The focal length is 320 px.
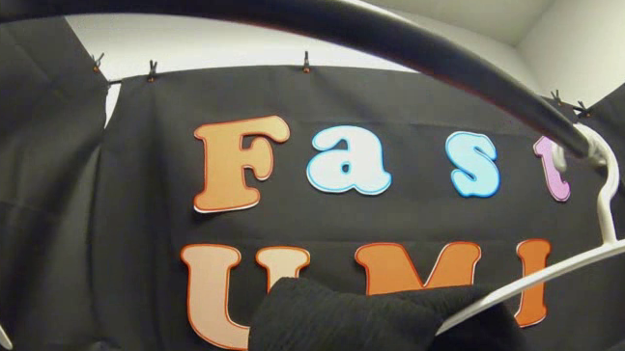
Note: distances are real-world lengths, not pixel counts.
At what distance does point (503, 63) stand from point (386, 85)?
5.151 ft

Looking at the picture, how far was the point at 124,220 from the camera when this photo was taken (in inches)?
29.84

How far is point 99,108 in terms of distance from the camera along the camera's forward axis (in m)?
0.87

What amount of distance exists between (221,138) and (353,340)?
0.84 meters

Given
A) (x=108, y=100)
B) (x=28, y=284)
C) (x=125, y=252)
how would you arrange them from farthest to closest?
(x=108, y=100), (x=125, y=252), (x=28, y=284)

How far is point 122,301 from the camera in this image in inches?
25.82

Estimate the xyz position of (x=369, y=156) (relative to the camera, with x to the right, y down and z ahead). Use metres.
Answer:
(0.159, -0.061, 0.849)

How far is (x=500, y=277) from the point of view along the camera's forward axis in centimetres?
68.8

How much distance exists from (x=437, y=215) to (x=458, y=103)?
0.54 metres

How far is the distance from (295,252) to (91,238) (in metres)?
0.59

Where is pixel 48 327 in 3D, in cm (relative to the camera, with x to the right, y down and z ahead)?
(-61.7, 40.0, 44.3)

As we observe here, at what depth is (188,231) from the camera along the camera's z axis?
738 millimetres

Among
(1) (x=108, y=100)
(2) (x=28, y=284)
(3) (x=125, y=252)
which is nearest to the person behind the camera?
(2) (x=28, y=284)

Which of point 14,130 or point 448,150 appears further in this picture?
point 448,150

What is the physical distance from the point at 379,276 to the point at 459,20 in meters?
2.41

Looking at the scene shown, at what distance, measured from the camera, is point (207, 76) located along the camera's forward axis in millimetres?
1036

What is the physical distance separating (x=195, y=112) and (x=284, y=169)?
38.9cm

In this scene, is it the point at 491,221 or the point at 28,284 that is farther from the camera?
the point at 491,221

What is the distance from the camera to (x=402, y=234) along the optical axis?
726mm

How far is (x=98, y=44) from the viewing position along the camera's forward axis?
1258mm

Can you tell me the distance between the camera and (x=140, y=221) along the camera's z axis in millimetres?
778

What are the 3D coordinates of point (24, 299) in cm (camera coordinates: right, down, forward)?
(-63.1, 29.9, 40.4)

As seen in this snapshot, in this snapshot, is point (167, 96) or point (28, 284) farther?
point (167, 96)
